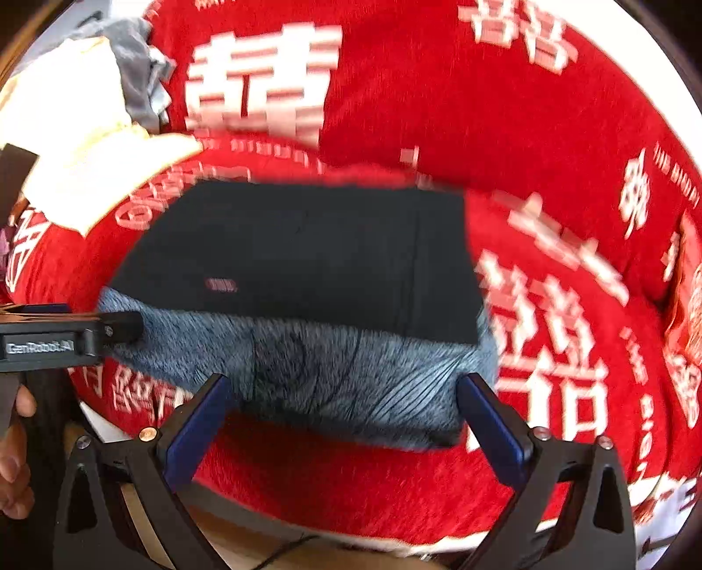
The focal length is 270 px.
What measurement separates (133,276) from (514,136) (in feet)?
1.885

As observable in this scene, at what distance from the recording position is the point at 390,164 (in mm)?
465

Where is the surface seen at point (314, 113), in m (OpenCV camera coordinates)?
(-0.058, -0.372, 0.439)

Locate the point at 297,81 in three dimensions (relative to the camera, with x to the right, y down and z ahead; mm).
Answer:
(-92, -439, 401)

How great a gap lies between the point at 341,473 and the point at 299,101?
59.0 centimetres

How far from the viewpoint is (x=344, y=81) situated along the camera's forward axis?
1.265 ft

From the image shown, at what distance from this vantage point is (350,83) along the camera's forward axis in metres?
0.385

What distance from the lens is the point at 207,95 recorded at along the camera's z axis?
0.423 metres

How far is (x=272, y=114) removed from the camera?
0.452m

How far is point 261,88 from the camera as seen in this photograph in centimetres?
41.3

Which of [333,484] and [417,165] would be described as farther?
[417,165]

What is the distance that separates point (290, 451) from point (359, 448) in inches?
1.84

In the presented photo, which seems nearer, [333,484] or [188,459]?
[188,459]

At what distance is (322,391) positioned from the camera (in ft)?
0.409

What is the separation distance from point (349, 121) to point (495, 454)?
53.8 cm

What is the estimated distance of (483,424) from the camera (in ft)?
0.286

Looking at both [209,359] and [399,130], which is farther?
[399,130]
